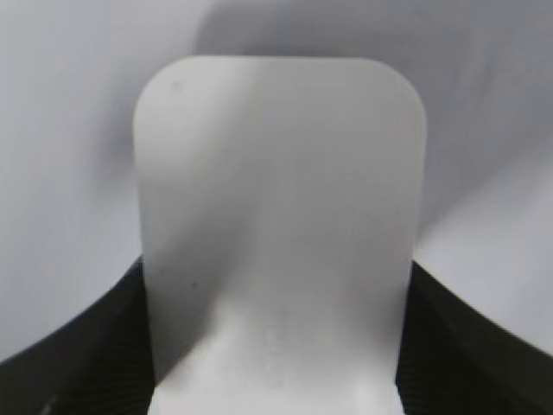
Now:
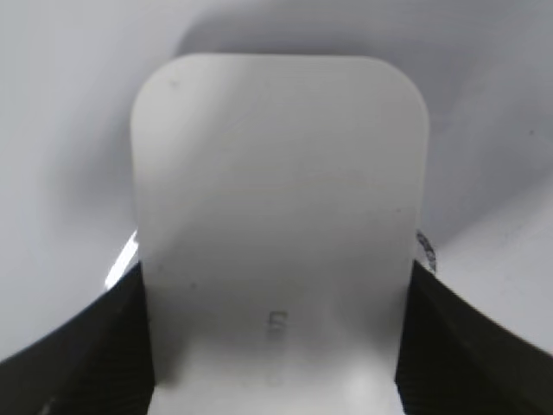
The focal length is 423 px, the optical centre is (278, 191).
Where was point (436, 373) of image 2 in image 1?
on the gripper
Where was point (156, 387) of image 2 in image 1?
moved
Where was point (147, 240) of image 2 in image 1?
moved
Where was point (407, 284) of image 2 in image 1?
on the gripper
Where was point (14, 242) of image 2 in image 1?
out of view
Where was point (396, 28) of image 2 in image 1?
[221, 13]
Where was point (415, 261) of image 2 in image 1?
on the gripper
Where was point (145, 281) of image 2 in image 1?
on the gripper
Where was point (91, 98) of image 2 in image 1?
out of view
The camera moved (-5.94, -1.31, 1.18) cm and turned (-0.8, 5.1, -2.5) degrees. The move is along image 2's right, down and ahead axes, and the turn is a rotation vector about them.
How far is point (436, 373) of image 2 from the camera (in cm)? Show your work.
Match in image 1: it moves with the camera, so can't triangulate
Depth by eye ≈ 8.4 cm
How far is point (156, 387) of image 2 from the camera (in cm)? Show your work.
Match in image 1: it moved, so can't triangulate
Depth by eye ≈ 10.3 cm
